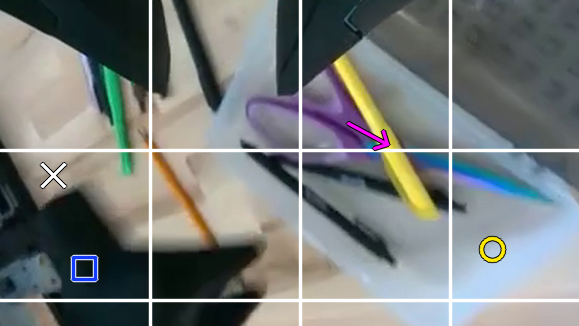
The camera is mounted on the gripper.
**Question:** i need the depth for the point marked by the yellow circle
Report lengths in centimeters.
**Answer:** 32.0 cm

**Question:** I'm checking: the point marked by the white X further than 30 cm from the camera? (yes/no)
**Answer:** Yes

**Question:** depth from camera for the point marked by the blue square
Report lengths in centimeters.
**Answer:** 20.6 cm

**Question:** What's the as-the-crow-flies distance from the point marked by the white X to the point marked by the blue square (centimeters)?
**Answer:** 43.8 cm

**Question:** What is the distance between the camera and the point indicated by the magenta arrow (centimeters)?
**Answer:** 30.8 cm

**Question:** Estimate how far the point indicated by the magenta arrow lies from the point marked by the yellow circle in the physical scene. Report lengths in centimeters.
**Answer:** 10.2 cm

